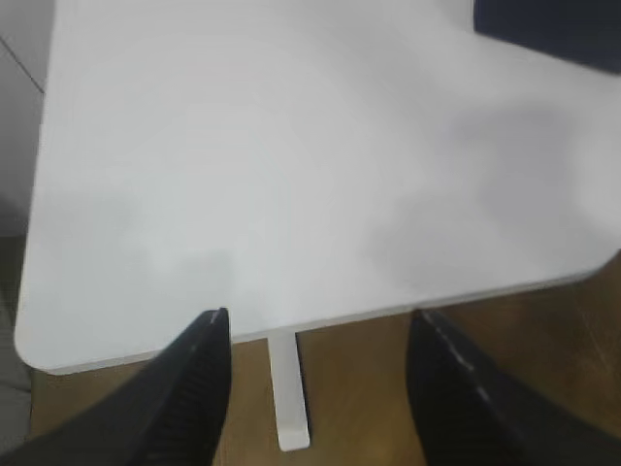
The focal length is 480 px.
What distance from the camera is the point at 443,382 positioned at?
9.3cm

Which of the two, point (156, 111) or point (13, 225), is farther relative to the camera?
point (13, 225)

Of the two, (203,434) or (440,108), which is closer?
(203,434)

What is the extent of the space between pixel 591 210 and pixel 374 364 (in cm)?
82.3

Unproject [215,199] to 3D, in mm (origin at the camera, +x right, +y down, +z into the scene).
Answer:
(-73, -14, 366)

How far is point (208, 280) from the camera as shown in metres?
0.338

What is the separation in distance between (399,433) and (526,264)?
821mm

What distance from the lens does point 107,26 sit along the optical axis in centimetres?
45.9

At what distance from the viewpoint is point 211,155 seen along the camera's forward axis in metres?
0.384

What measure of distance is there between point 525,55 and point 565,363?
0.912 metres

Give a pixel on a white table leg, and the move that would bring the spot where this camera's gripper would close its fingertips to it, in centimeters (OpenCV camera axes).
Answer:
[288,393], offset (-4.8, 33.7, 88.1)

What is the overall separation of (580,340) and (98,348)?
1.096 metres

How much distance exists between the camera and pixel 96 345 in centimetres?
32.2

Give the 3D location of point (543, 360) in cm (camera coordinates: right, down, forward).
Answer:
(52.3, 32.2, 108.0)

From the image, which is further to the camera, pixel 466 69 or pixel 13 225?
pixel 13 225

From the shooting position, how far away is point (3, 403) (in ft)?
3.282

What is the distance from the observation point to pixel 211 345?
0.323 feet

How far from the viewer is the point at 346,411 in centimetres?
104.4
